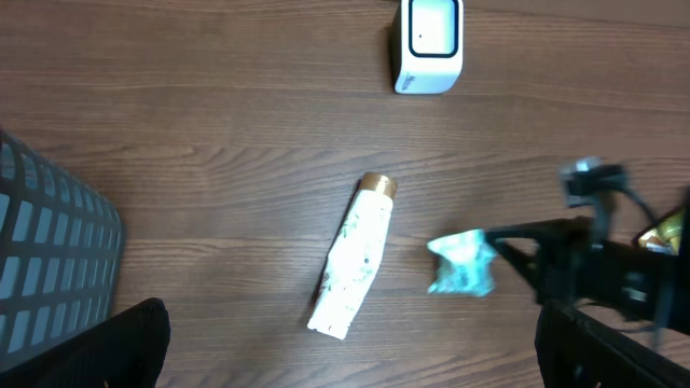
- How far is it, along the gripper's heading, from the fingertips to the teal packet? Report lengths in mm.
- approx. 280 millimeters
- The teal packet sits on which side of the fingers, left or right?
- right
